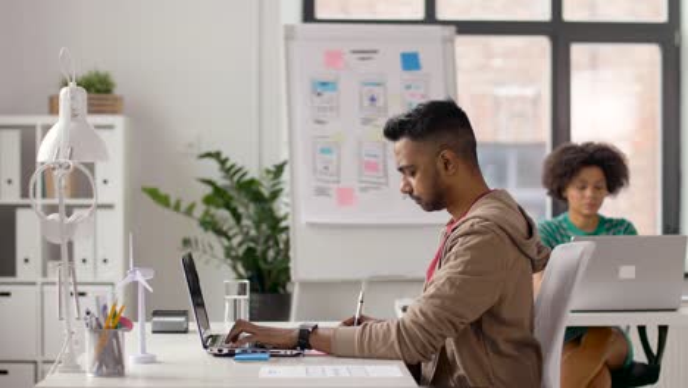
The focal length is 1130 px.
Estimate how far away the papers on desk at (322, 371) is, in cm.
233.6
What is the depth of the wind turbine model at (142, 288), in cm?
255.3
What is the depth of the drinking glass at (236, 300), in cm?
308.2
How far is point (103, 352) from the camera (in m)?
2.273
